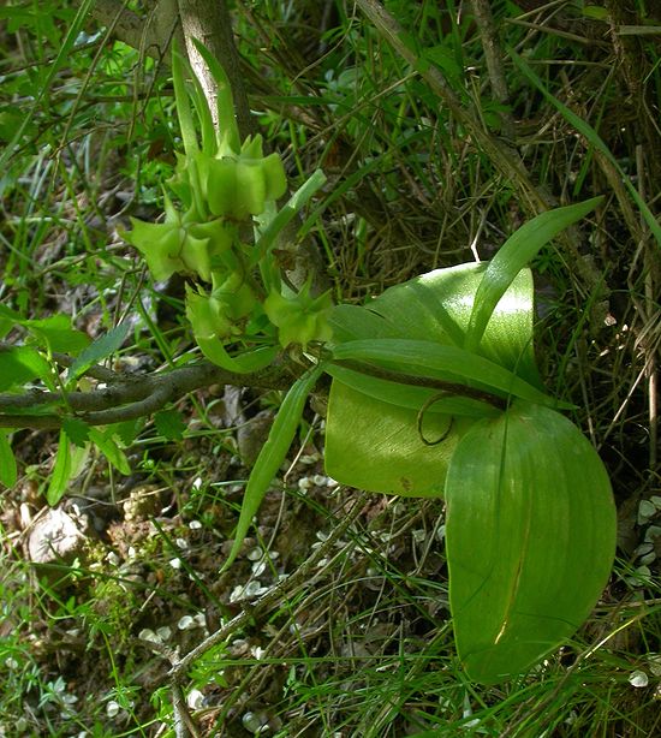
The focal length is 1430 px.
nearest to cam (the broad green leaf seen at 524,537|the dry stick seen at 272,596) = broad green leaf
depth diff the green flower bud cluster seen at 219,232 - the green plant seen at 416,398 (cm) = -8.7
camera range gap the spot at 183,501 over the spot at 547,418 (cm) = 25.4
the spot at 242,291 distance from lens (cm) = 48.3
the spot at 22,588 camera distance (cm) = 77.5
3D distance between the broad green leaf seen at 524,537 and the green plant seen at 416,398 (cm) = 7.2
